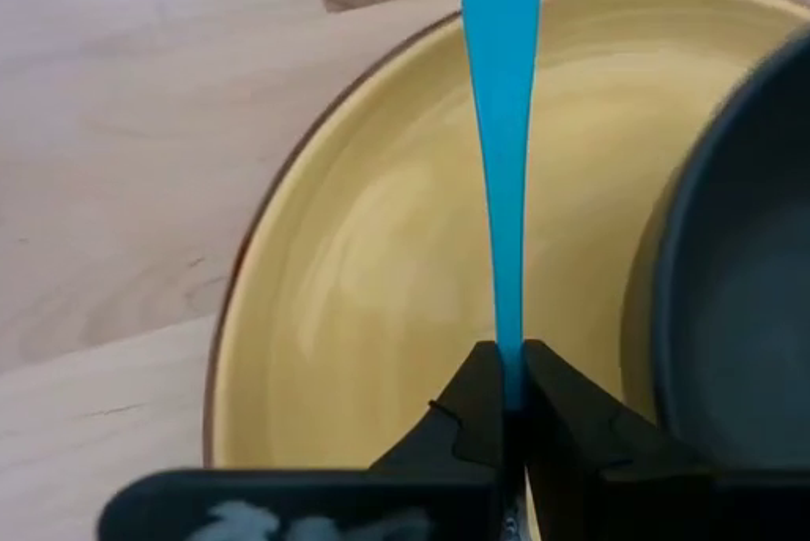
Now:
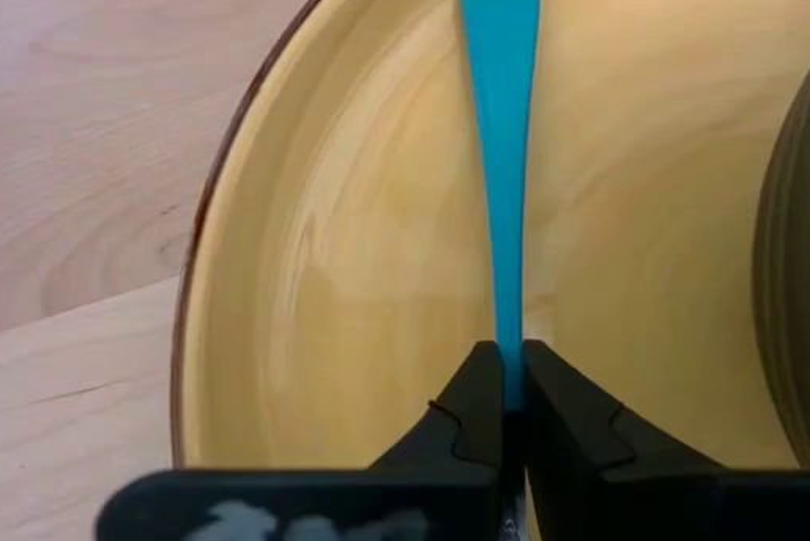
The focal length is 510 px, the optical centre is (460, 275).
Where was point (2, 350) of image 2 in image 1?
[49, 375]
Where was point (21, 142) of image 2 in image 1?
[74, 199]
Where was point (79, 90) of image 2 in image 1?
[125, 158]
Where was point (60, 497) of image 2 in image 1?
[94, 500]
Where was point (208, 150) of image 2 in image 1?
[232, 214]
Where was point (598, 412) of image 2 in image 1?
on the gripper
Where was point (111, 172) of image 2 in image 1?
[149, 228]
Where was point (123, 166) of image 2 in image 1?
[160, 223]
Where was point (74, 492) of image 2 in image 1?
[106, 496]
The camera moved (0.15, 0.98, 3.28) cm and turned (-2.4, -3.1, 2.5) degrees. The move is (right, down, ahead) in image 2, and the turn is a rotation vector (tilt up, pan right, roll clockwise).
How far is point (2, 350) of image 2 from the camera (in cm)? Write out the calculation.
Match in image 1: (49, 375)
Lens distortion: small
With the camera's turn undone = (49, 375) rotated by (2.4, 3.1, -2.5) degrees = (100, 366)
Disparity in x = 100 - 2 = 98 px
Pixels from centre = 100 - 460 = -360 px
Depth = (focal length × move right - pixels from centre × move ahead) / disparity = (510 × 0.15 - (-360) × 3.28) / 98 = (76.5 - (-1180.8)) / 98 = 1257.3 / 98 = 12.8 cm
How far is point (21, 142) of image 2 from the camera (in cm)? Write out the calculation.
Match in image 1: (74, 199)
Lens distortion: small
With the camera's turn undone = (74, 199) rotated by (2.4, 3.1, -2.5) degrees = (110, 196)
Disparity in x = 110 - 21 = 89 px
Pixels from centre = 110 - 460 = -350 px
Depth = (focal length × move right - pixels from centre × move ahead) / disparity = (510 × 0.15 - (-350) × 3.28) / 89 = (76.5 - (-1148)) / 89 = 1224.5 / 89 = 13.8 cm
